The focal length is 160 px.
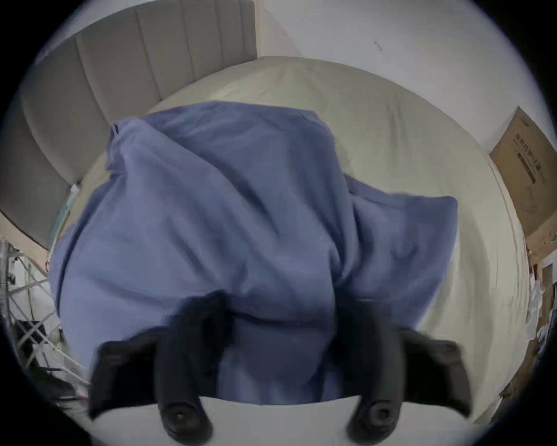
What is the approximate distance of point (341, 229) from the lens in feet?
0.46

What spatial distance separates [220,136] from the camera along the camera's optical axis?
0.21 metres

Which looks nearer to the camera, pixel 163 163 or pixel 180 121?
pixel 163 163

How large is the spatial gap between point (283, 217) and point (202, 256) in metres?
0.08

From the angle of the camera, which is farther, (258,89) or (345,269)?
(258,89)

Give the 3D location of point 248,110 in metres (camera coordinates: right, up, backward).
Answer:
(-0.051, 0.191, -0.235)

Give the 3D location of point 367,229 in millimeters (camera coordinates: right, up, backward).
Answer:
(87, -5, -147)

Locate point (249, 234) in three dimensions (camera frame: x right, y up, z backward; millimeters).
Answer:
(-23, -8, -132)

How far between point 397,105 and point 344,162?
1.104ft

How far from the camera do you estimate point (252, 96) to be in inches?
8.94

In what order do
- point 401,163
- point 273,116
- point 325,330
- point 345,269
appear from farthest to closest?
point 273,116
point 401,163
point 345,269
point 325,330

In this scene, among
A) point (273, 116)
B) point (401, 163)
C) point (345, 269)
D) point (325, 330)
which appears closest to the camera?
point (325, 330)

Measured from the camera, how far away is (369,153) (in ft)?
0.52

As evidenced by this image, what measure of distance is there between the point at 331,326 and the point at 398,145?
237mm

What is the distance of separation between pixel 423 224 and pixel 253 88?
0.35 m

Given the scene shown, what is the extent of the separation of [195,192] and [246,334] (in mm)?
131

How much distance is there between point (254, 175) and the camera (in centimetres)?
16.9

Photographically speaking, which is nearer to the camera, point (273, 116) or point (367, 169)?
point (367, 169)

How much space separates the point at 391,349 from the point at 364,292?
7.6cm

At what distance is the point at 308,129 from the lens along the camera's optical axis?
196mm

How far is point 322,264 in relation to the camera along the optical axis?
12.1cm

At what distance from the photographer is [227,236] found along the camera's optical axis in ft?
0.44

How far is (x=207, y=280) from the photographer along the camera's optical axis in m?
0.12
